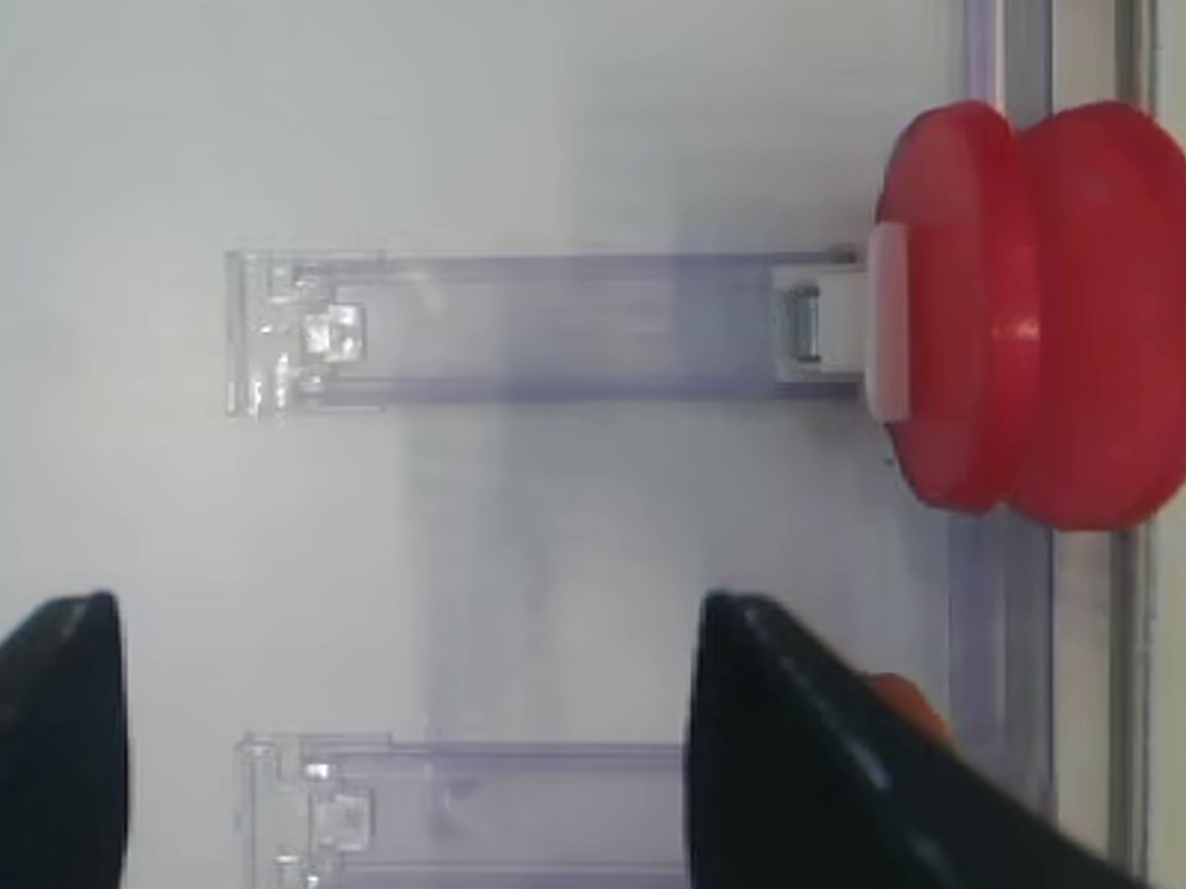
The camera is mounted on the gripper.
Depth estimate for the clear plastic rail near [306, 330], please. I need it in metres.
0.342 m

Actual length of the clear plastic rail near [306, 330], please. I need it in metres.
0.137 m

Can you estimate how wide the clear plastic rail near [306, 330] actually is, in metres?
0.033 m

